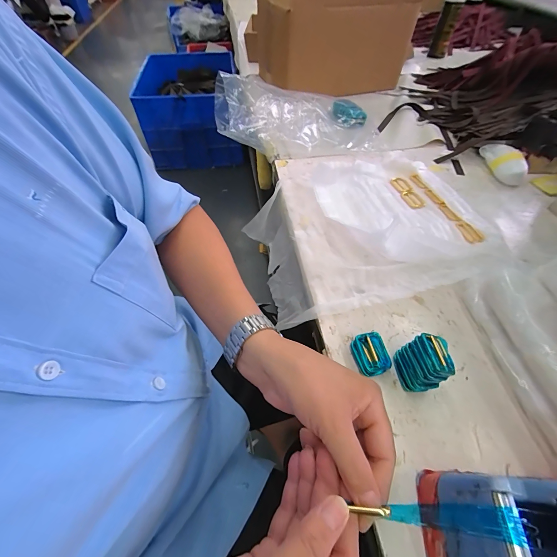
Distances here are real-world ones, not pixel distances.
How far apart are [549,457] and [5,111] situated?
19.73 inches

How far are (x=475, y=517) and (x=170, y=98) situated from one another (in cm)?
205.0

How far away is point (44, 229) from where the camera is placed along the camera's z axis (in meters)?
0.160

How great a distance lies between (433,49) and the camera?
1096 millimetres

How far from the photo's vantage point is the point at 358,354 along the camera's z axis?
0.323 meters

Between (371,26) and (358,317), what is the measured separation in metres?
0.793

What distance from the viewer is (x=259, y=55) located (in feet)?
3.000

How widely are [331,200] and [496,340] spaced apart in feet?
1.043

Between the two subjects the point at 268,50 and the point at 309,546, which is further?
the point at 268,50

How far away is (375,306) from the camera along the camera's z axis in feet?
1.230

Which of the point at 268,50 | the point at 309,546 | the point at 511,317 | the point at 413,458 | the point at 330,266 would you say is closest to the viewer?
the point at 309,546

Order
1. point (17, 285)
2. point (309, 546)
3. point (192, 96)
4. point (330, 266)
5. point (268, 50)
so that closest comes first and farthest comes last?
point (17, 285)
point (309, 546)
point (330, 266)
point (268, 50)
point (192, 96)

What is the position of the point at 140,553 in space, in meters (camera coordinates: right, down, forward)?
(-0.128, 0.255, 0.258)

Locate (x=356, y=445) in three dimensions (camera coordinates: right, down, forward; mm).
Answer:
(60, 128, 213)

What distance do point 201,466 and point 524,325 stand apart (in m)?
0.390

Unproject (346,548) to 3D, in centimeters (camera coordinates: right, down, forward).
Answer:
(4.9, 19.2, 19.8)

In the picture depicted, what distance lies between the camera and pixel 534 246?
1.505 feet

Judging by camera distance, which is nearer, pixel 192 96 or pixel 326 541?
pixel 326 541

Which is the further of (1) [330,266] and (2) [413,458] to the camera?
(1) [330,266]

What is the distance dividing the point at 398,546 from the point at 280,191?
505 mm

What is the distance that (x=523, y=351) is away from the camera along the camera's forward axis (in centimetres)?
29.8

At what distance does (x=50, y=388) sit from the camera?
0.163 m

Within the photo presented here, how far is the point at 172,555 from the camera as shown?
0.858 feet
